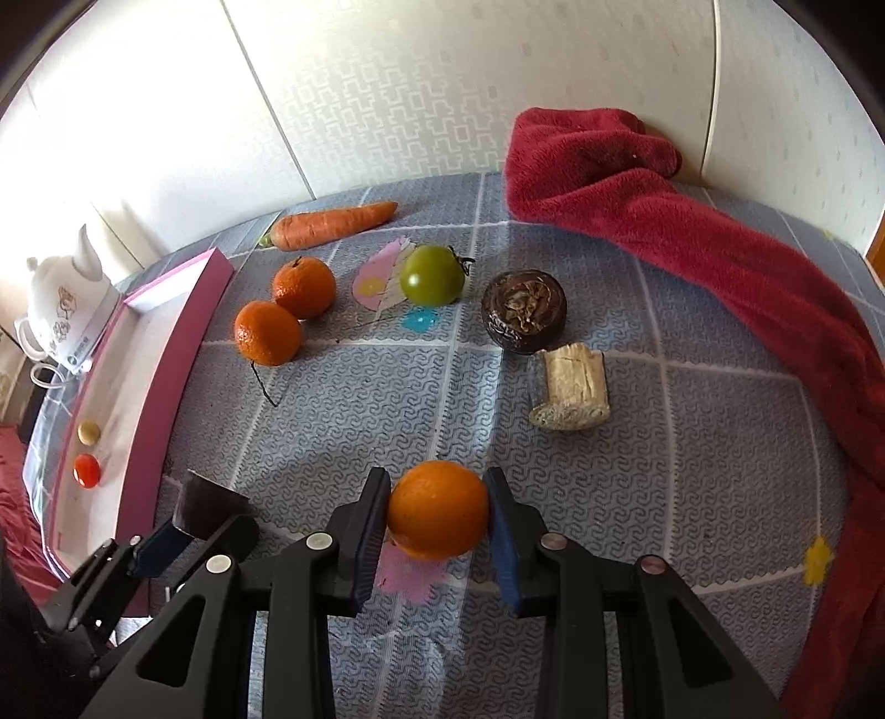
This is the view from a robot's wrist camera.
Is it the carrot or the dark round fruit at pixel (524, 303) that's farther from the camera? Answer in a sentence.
The carrot is the more distant one.
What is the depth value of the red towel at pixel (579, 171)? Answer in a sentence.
It's roughly 154 millimeters from the lens.
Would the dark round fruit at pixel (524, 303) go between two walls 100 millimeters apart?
Yes
